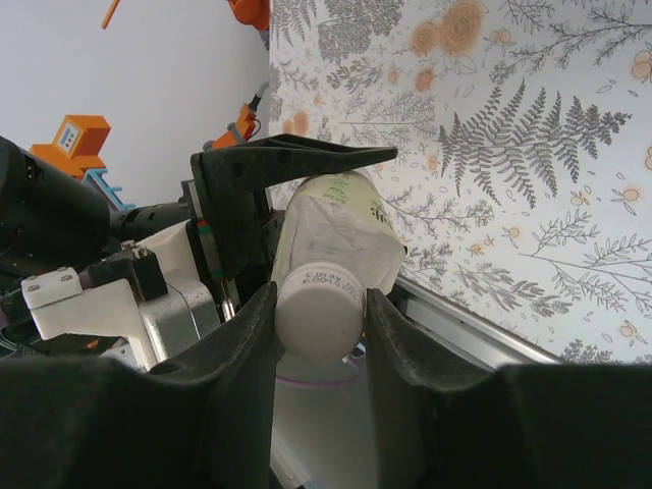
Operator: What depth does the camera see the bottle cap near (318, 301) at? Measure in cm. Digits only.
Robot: 12.7
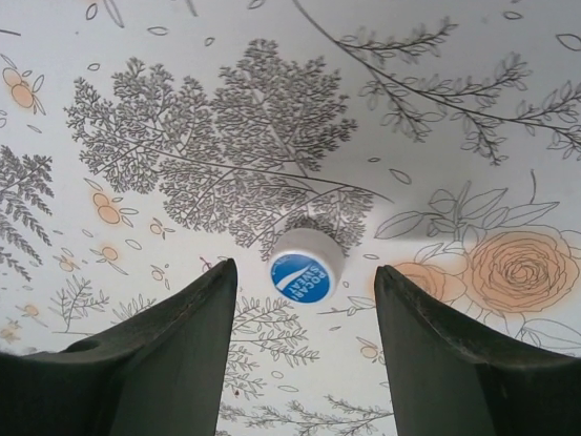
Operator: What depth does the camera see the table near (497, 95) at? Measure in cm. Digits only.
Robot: 12.5
